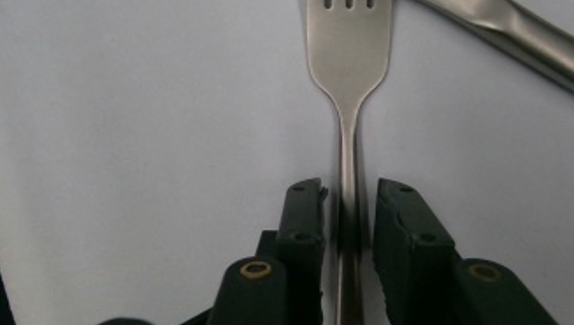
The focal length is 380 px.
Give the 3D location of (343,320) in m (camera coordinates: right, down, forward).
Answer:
(0.015, 0.041, 0.096)

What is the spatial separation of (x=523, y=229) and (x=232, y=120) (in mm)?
89

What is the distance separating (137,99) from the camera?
0.372 ft

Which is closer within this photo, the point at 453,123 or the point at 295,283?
the point at 295,283

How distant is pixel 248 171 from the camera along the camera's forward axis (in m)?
0.11

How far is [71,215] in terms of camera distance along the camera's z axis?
0.379 ft

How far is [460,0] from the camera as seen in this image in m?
0.10

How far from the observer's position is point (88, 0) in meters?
0.11

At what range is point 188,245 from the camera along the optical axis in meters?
0.11

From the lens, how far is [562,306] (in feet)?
0.34

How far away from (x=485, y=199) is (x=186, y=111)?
0.09 meters

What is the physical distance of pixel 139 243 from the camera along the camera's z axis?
11.4 centimetres

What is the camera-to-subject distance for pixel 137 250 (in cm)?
11.4

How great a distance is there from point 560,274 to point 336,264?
68mm

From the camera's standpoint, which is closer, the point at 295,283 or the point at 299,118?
the point at 295,283

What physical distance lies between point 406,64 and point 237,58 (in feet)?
0.16

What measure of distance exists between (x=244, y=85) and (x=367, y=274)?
0.06 metres

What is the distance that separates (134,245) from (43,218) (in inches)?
1.12

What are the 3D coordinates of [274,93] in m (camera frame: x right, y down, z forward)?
(-0.003, -0.019, 0.110)

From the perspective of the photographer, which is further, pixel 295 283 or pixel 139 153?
pixel 139 153

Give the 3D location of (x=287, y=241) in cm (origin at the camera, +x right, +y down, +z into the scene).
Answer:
(0.0, 1.5, 7.0)
